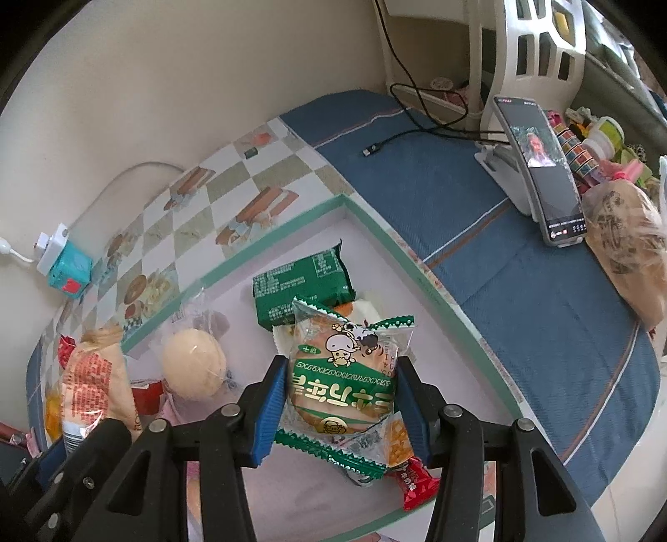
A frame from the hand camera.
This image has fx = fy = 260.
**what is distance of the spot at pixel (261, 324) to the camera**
0.180 m

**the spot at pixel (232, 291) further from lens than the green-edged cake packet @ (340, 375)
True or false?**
true

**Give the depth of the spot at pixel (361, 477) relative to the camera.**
0.121 m

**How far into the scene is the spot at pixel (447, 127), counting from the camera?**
0.278 m

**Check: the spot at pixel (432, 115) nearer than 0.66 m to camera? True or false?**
true

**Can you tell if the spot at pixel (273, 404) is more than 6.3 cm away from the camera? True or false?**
true

